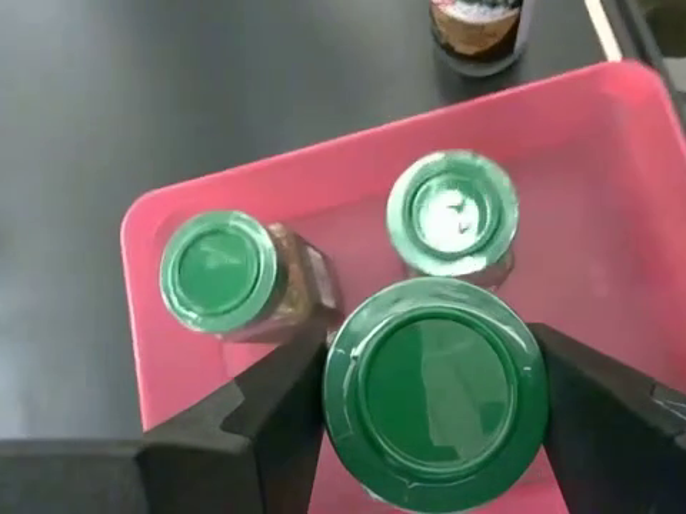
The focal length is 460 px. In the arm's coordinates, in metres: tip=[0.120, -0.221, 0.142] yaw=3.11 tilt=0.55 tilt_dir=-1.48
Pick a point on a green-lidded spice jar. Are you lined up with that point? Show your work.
Green-lidded spice jar: at (433, 377)
Where the gripper would land: (429, 342)
Gap right in the picture ≈ 0.000 m
Gap up in the picture ≈ -0.008 m
Picture right, in the arm's axes = (cos(yaw), sin(yaw)) = (cos(3.11), sin(3.11)) = (-1.000, 0.032)
Picture up, in the arm's axes = (-sin(yaw), cos(yaw)) = (-0.032, -1.000)
Move = gap right * picture right + gap up * picture up = 0.000 * (-1.000, 0.032) + (-0.008) * (-0.032, -1.000) = (0.000, 0.008) m
Target = tip + move = (0.120, -0.221) + (0.000, 0.008) = (0.120, -0.213) m
Length of the move = sqrt(0.000^2 + 0.008^2) = 0.008 m
Lined up (within 0.02 m)? 0.008 < 0.02, so yes
